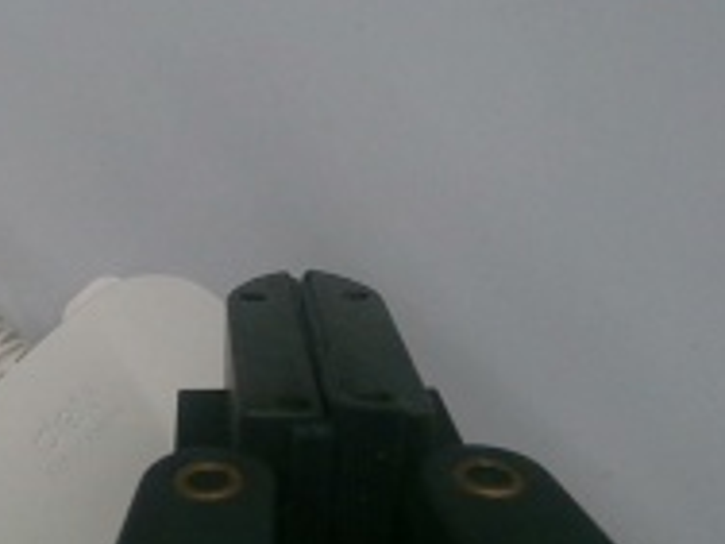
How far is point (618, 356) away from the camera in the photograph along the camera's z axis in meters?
0.195

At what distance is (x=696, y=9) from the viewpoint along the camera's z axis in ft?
0.810

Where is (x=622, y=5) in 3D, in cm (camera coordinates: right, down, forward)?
(6.8, -7.2, 24.3)

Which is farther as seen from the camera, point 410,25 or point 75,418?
point 410,25

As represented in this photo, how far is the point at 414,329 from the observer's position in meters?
0.189

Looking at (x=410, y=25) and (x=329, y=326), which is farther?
(x=410, y=25)

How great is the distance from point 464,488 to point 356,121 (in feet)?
0.493

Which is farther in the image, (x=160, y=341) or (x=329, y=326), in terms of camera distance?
(x=160, y=341)

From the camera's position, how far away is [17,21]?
0.208 m

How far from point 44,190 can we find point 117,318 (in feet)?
0.197

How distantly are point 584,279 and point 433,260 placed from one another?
34mm

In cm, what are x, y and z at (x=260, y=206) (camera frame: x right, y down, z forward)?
(-2.4, -1.5, 19.6)

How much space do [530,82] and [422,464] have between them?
169mm

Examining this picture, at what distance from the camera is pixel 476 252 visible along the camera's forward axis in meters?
0.201

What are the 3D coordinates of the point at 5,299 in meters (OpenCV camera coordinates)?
(-0.078, 0.006, 0.174)

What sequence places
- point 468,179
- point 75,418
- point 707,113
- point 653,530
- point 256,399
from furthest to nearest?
1. point 707,113
2. point 468,179
3. point 653,530
4. point 75,418
5. point 256,399

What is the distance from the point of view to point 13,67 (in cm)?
20.2

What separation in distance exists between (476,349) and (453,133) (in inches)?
2.24

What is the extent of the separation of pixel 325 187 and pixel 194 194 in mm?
31

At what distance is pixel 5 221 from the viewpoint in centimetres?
18.2

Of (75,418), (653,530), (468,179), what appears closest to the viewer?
(75,418)

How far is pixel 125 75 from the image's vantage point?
0.206 metres

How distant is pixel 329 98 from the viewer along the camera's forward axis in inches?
8.41
